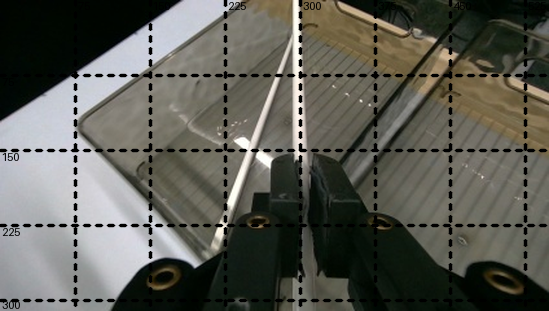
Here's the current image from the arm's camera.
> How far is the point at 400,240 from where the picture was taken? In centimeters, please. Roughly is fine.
6cm.
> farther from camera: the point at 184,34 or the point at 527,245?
The point at 184,34.
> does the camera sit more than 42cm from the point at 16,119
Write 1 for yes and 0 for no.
0
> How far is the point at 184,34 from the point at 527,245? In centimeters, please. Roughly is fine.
38cm.
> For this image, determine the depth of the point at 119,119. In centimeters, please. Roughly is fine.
21cm.
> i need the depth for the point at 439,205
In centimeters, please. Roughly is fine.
22cm.
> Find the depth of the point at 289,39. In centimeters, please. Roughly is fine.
32cm.
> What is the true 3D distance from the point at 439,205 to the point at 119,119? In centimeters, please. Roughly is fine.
25cm.
